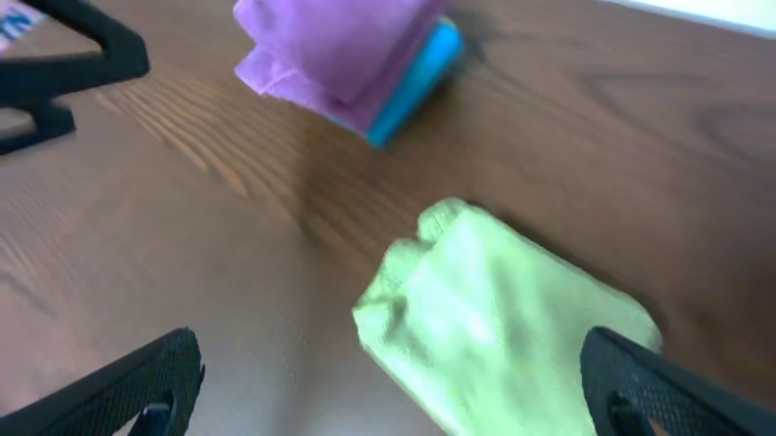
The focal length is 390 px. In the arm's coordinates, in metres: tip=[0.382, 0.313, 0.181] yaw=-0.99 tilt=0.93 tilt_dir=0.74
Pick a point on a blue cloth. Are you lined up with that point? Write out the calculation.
Blue cloth: pixel (417, 74)
Going straight down, the gripper lands at: (441, 397)
Gap right in the image ≈ -0.003 m
Gap up in the image ≈ 0.242 m
Image right, in the arm's axes = (cos(yaw), sin(yaw)) = (cos(-0.99), sin(-0.99)) = (0.549, -0.836)
Image up, in the arm's axes = (-sin(yaw), cos(yaw)) = (0.836, 0.549)
Move = gap right · image right + gap up · image up = -0.003 · (0.549, -0.836) + 0.242 · (0.836, 0.549) = (0.201, 0.135) m
Target = tip + move = (0.382, 0.313) + (0.201, 0.135) = (0.583, 0.448) m
Distance to move = √(0.201² + 0.135²) = 0.242 m
Lined up (within 0.02 m)? 0.242 ≥ 0.02, so no
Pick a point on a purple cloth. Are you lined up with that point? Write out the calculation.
Purple cloth: pixel (340, 49)
Going straight down, the gripper lands at: (441, 397)
Gap right in the image ≈ -0.058 m
Gap up in the image ≈ 0.241 m
Image right, in the arm's axes = (cos(yaw), sin(yaw)) = (cos(-0.99), sin(-0.99)) = (0.549, -0.836)
Image up, in the arm's axes = (-sin(yaw), cos(yaw)) = (0.836, 0.549)
Move = gap right · image right + gap up · image up = -0.058 · (0.549, -0.836) + 0.241 · (0.836, 0.549) = (0.170, 0.181) m
Target = tip + move = (0.382, 0.313) + (0.170, 0.181) = (0.552, 0.494) m
Distance to move = √(0.170² + 0.181²) = 0.248 m
Lined up (within 0.02 m)? 0.248 ≥ 0.02, so no
